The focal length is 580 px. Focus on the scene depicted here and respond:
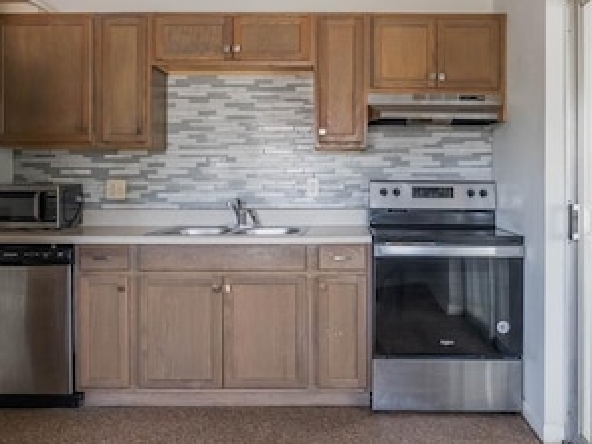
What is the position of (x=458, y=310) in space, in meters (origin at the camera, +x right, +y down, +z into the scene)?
(0.84, 0.45, 2.98)

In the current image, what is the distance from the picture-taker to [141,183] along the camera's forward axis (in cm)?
364

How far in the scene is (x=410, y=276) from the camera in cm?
299

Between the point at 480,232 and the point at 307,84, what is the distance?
136cm

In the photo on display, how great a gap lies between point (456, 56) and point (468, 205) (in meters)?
0.88

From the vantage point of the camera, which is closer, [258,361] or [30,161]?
[258,361]

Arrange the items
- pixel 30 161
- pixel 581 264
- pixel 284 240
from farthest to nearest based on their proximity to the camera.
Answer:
1. pixel 30 161
2. pixel 284 240
3. pixel 581 264

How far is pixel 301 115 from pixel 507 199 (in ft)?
4.31

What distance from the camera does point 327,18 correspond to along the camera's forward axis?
3.21 metres

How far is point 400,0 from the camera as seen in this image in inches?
132

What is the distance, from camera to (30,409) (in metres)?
3.22

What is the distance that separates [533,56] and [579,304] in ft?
3.85

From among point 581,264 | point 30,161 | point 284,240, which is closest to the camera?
point 581,264

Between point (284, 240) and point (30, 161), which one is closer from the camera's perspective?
point (284, 240)

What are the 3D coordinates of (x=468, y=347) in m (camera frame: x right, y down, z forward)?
(0.89, 0.64, 2.98)

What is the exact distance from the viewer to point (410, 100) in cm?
315

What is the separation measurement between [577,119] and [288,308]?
1.69 metres

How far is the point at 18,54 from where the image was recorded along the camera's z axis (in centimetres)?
332

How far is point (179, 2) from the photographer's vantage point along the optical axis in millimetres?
3420

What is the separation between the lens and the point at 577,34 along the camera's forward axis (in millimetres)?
2439

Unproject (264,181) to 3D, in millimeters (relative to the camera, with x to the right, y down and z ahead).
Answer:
(-183, -260, 3589)

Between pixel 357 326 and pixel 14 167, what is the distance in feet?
7.60
